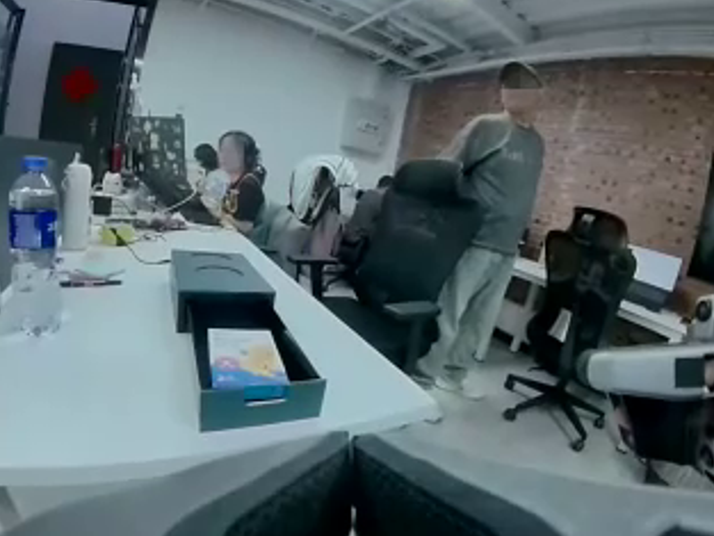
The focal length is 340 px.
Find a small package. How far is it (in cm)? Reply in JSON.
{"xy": [245, 359], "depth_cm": 40.2}
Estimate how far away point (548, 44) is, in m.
2.502
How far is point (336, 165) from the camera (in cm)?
188.1
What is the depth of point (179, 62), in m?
2.913
